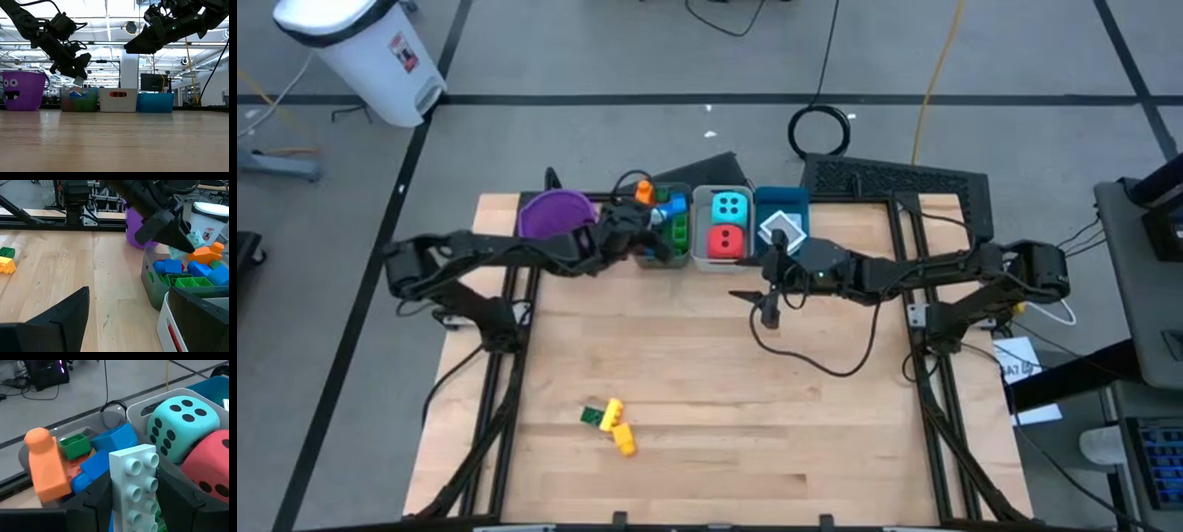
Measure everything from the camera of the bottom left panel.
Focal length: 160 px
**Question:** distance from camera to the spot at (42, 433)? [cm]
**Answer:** 17 centimetres

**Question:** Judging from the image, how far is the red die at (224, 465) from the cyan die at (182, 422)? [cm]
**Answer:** 8 centimetres

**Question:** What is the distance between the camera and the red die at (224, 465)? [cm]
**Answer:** 16 centimetres

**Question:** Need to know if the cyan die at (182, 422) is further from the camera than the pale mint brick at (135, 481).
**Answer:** yep

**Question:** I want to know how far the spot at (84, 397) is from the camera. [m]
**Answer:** 1.89 metres

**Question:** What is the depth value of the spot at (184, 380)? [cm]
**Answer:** 220 centimetres

